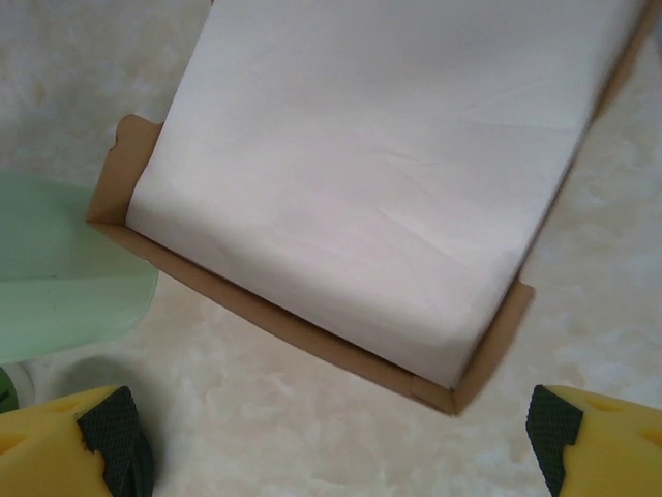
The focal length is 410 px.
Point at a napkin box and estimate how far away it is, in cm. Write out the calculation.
Pixel: (383, 176)
Endpoints: (196, 48), (549, 205)
Apparent span = √((549 - 196)² + (205 - 48)²) = 386 px
Actual span ≈ 20.3 cm
Depth = focal length · actual span / apparent span = 410 · 20.3 / 386 = 21.6 cm
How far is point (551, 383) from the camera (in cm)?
21.3
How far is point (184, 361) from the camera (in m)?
0.261
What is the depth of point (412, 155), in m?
0.199
